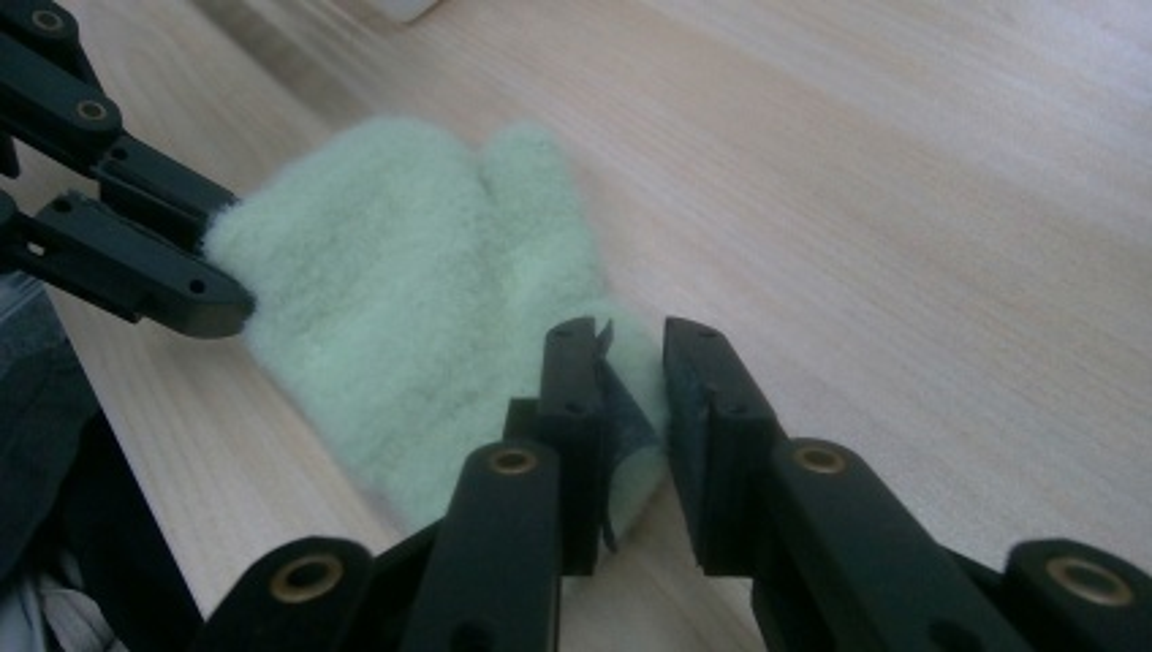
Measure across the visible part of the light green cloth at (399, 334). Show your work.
Actual span ≈ 6.6 cm
Opposite edges: (286, 391), (590, 240)
Span in the image = sqrt((590 - 286)^2 + (391 - 240)^2) = 339 px
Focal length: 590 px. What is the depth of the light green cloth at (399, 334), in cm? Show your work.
Depth = focal length * actual span / span in the image = 590 * 6.6 / 339 = 11.5 cm
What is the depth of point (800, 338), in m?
0.12
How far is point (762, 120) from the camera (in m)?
0.15
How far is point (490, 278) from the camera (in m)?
0.11
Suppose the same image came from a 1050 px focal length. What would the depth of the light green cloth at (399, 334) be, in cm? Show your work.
Depth = focal length * actual span / span in the image = 1050 * 6.6 / 339 = 20.4 cm
